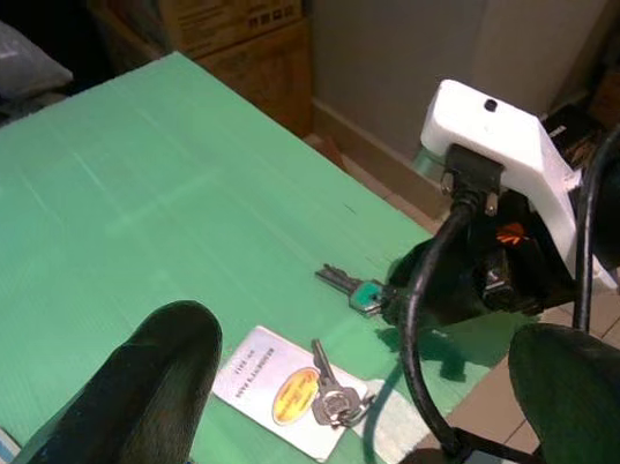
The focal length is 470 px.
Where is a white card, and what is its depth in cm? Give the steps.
Pixel: (269, 378)
Edges: (265, 427), (311, 356)
Size in the image = sqrt((311 - 265)**2 + (427 - 356)**2) = 85 px
Actual size ~ 4.8 cm
Distance = focal length * actual size / size in the image = 470 * 4.8 / 85 = 26.5 cm
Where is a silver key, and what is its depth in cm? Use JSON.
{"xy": [336, 401], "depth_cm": 26.1}
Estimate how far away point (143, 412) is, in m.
0.065
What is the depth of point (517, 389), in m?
0.101
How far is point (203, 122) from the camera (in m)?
0.421
